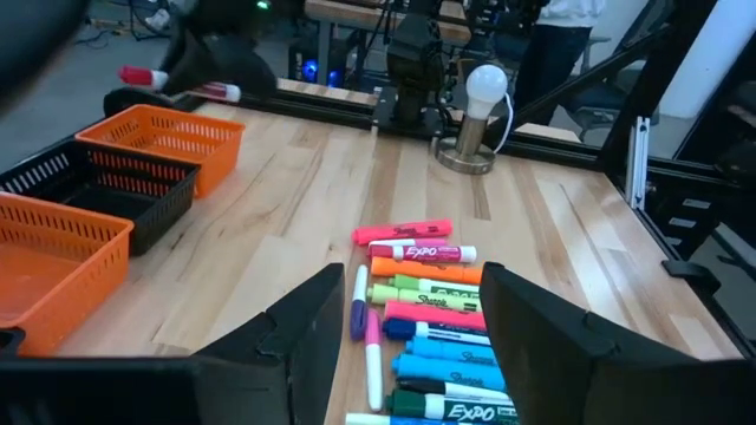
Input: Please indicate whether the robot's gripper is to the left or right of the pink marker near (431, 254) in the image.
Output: Left
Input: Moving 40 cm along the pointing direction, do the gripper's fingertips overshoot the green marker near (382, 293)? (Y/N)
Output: Y
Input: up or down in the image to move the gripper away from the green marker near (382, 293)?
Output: Up
